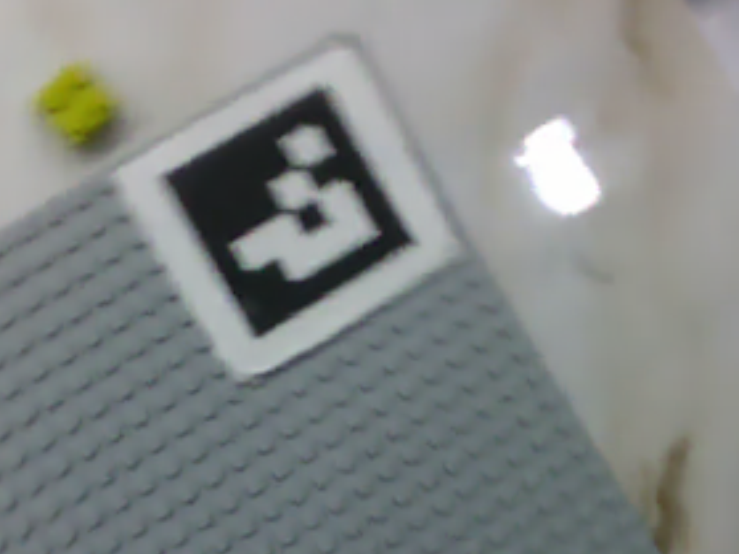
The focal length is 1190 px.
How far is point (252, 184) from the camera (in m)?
0.314
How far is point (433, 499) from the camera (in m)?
0.320
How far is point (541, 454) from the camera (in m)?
0.324
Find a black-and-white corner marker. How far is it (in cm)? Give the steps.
Pixel: (284, 210)
Opposite edges: (173, 280), (408, 146)
Apparent size = √((408 - 173)² + (280 - 146)²) = 271 px
Actual size ≈ 7.2 cm
Distance from the camera = focal length · actual size / apparent size = 1190 · 7.2 / 271 = 31.6 cm
